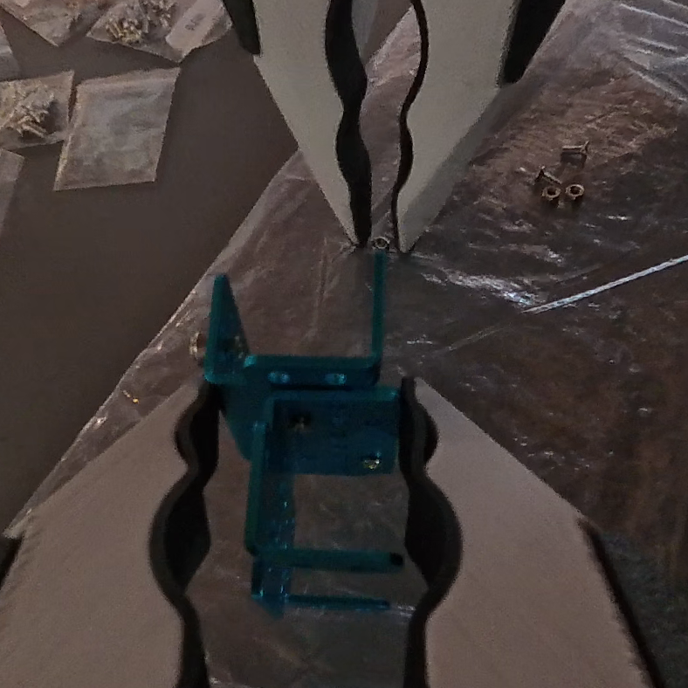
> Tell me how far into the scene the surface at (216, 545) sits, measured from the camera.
18.2 cm
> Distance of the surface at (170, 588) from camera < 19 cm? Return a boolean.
true
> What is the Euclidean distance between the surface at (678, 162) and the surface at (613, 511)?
12.4 cm
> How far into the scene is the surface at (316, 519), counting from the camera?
18.3 cm
